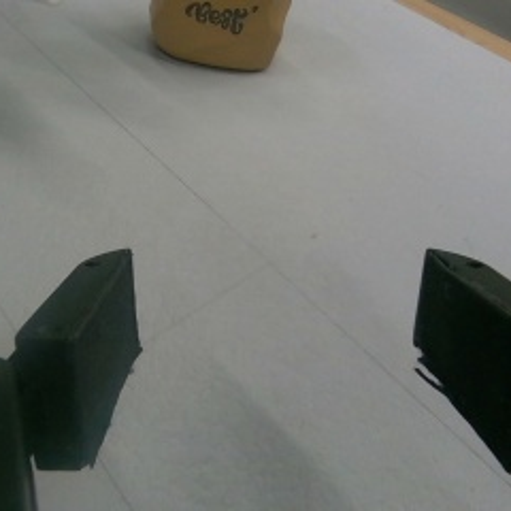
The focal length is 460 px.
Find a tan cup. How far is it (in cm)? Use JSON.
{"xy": [222, 30], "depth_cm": 25.8}
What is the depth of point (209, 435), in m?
0.140
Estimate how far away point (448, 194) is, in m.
0.236
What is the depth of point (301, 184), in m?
0.223
